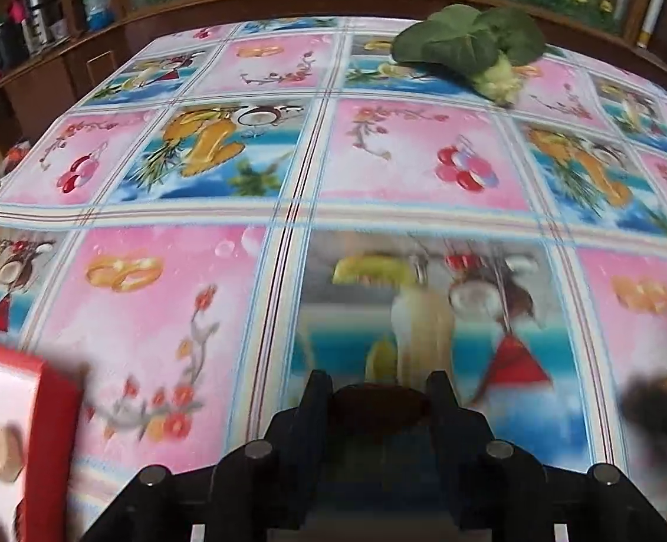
Operator: For the leafy green vegetable at x=471, y=45 and the dark reddish-brown fruit at x=379, y=407, whose distance to the camera is larger?
(1) the leafy green vegetable (2) the dark reddish-brown fruit
Robot: 1
Operator: Identify whichever of the spot at x=606, y=273 and the spot at x=536, y=412 lies farther from the camera.
(1) the spot at x=536, y=412 (2) the spot at x=606, y=273
Robot: 2
Operator: What's the 3D distance the leafy green vegetable at x=471, y=45 to the dark reddish-brown fruit at x=379, y=407?
(1) 0.079 m (2) 0.546 m (3) 0.150 m (4) 0.286 m
Robot: 4
